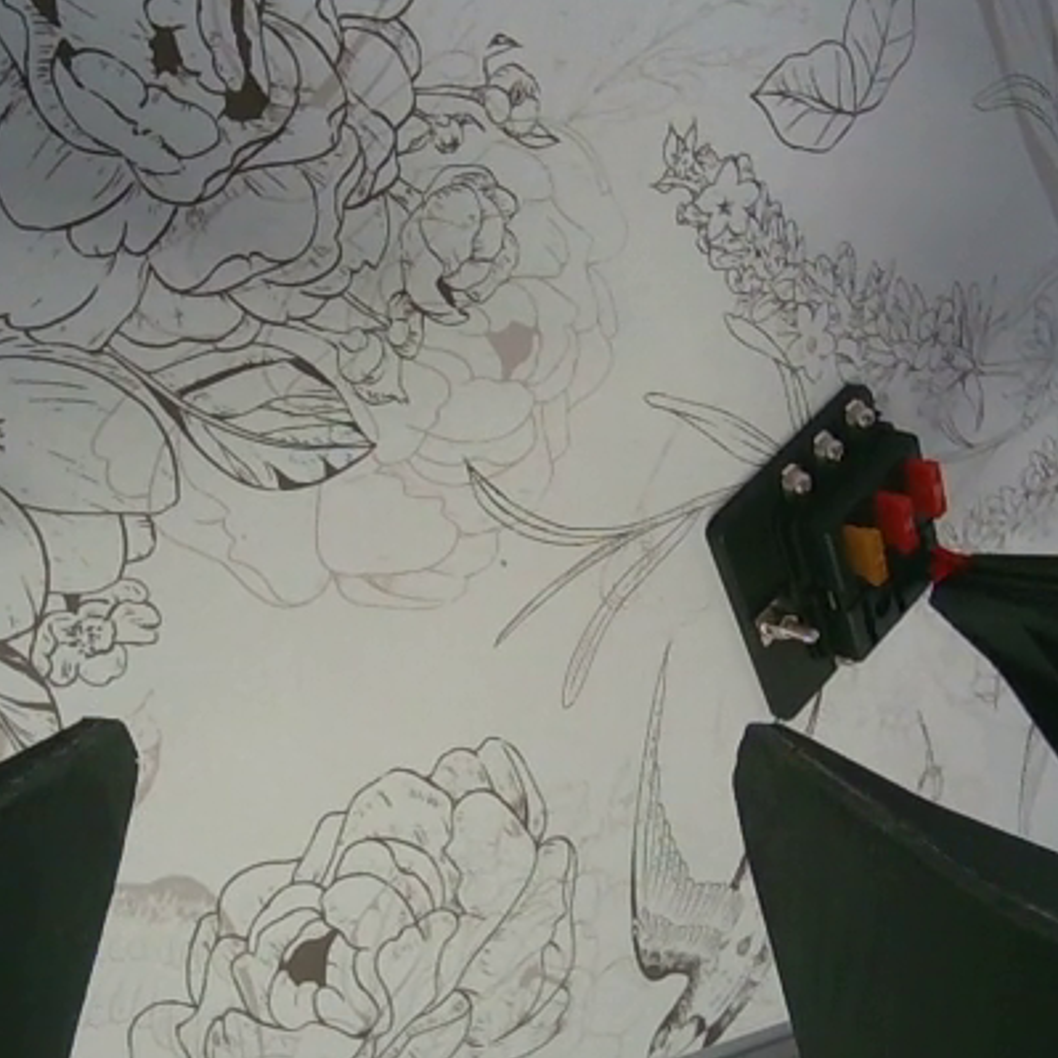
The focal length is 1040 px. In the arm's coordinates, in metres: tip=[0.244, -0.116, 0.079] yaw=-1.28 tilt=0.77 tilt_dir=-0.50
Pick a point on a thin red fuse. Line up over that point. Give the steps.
Thin red fuse: pixel (924, 478)
Going straight down, the gripper lands at: (197, 596)
Offset right in the image ~ 0.211 m
Offset up in the image ~ 0.001 m
Image right, in the arm's axes = (cos(yaw), sin(yaw)) = (cos(-1.28), sin(-1.28)) = (0.287, -0.958)
Image up, in the arm's axes = (-sin(yaw), cos(yaw)) = (0.958, 0.287)
Move = offset right * image right + offset up * image up = 0.211 * (0.287, -0.958) + 0.001 * (0.958, 0.287) = (0.062, -0.202) m
Target = tip + move = (0.244, -0.116) + (0.062, -0.202) = (0.306, -0.318) m
Distance to move = sqrt(0.062**2 + (-0.202)**2) = 0.211 m
Lined up already (within 0.02 m)? 0.211 >= 0.02, so no
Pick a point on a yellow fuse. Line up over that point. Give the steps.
Yellow fuse: pixel (863, 544)
Going straight down, the gripper lands at: (197, 596)
Offset right in the image ~ 0.184 m
Offset up in the image ~ -0.014 m, ignoring height (the point only appears above the landing spot because of the viewpoint)
Image right, in the arm's axes = (cos(yaw), sin(yaw)) = (cos(-1.28), sin(-1.28)) = (0.287, -0.958)
Image up, in the arm's axes = (-sin(yaw), cos(yaw)) = (0.958, 0.287)
Move = offset right * image right + offset up * image up = 0.184 * (0.287, -0.958) + (-0.014) * (0.958, 0.287) = (0.039, -0.180) m
Target = tip + move = (0.244, -0.116) + (0.039, -0.180) = (0.283, -0.296) m
Distance to move = sqrt(0.039**2 + (-0.180)**2) = 0.184 m
Lined up already (within 0.02 m)? 0.184 >= 0.02, so no
